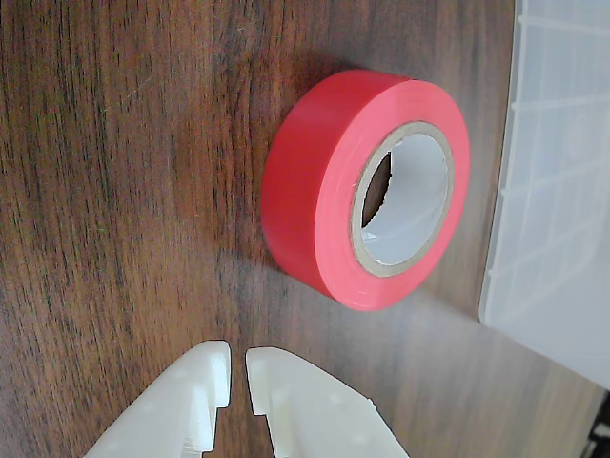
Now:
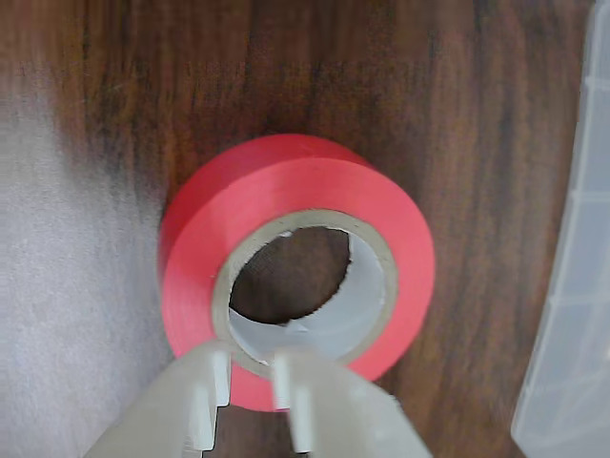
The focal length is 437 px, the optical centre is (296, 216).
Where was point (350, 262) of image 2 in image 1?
[391, 175]
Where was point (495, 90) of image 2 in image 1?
[465, 32]
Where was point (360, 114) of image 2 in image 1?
[396, 52]
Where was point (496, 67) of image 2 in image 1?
[465, 15]
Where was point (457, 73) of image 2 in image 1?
[445, 21]
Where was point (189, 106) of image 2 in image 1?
[292, 47]
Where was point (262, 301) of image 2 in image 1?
hidden
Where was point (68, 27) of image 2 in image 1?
out of view
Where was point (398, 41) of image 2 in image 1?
out of view
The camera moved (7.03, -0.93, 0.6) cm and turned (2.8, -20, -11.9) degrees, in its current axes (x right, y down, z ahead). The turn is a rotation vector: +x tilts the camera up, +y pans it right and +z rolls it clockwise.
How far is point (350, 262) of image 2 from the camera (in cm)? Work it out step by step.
Match in image 1: (391, 175)
Lens distortion: small
Corrected for the turn = (391, 175) rotated by (-2.8, 20, 11.9) degrees = (576, 233)
Shift in x = 576 - 350 = 226 px
Pixels from centre = 576 - 296 = 280 px
Depth = (focal length · move right - pixels from centre · move ahead) / shift = (437 · 7.03 - 280 · 0.6) / 226 = (3072.11 - 168) / 226 = 2904.11 / 226 = 12.9 cm
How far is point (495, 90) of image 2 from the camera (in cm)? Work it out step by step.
Match in image 1: (465, 32)
Lens distortion: too large to triangulate
Depth ≈ 11.5 cm
